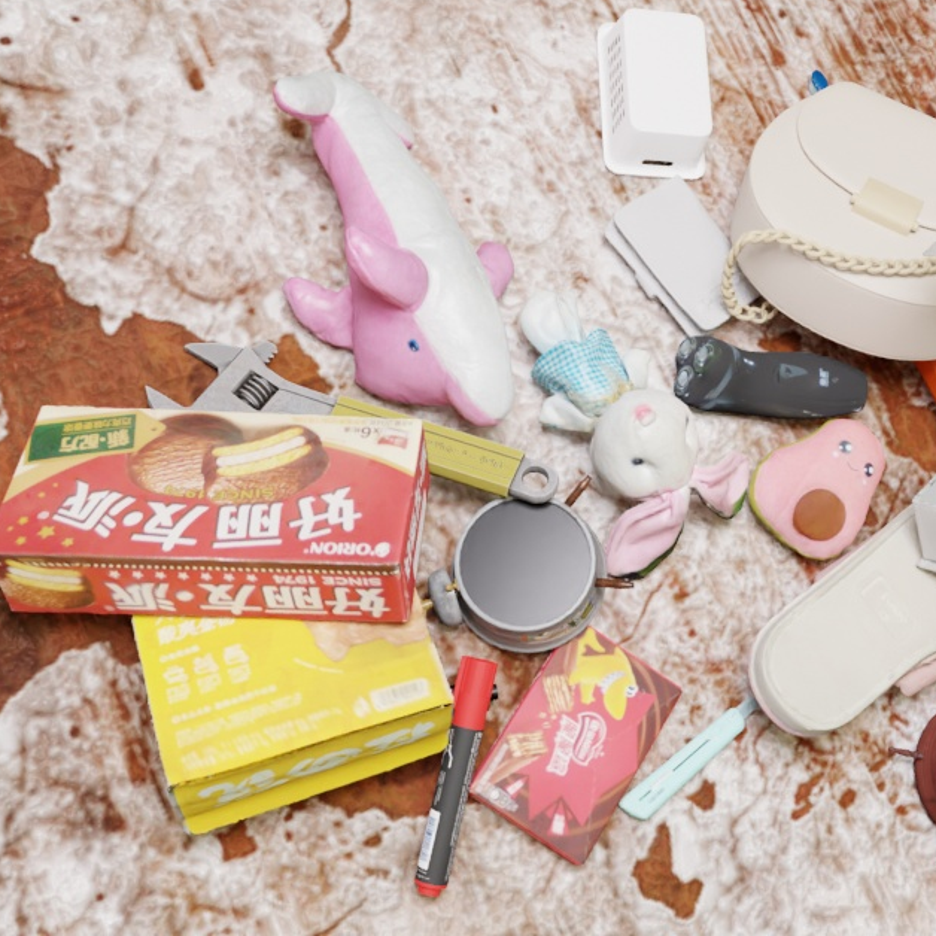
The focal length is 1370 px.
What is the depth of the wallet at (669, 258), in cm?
101.7
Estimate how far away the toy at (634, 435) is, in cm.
92.5
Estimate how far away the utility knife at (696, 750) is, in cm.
92.0
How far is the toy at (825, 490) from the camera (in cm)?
98.1
